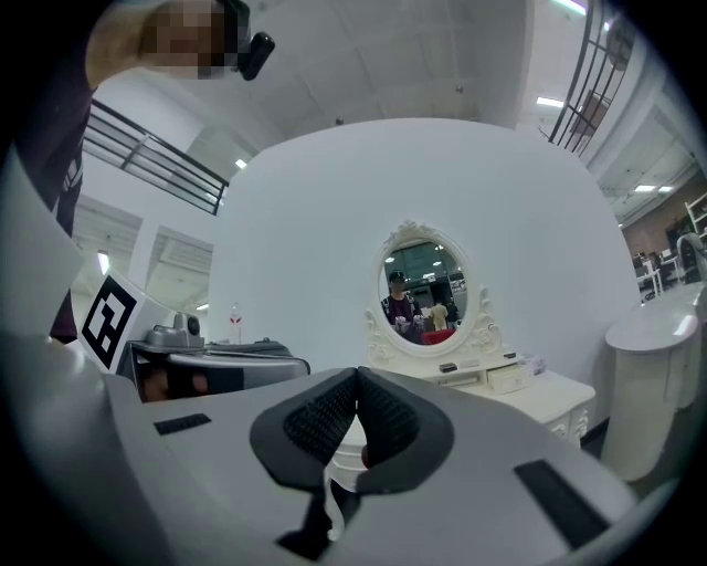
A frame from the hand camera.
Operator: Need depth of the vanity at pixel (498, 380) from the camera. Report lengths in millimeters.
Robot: The depth is 450 mm.
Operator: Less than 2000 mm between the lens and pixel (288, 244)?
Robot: yes
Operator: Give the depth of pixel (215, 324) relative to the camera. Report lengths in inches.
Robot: 60.1 in.
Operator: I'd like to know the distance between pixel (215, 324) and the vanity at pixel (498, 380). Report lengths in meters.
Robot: About 2.355 m.
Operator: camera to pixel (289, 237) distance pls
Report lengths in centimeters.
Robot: It's roughly 124.3 cm from the lens.
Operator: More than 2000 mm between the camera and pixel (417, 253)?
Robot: no
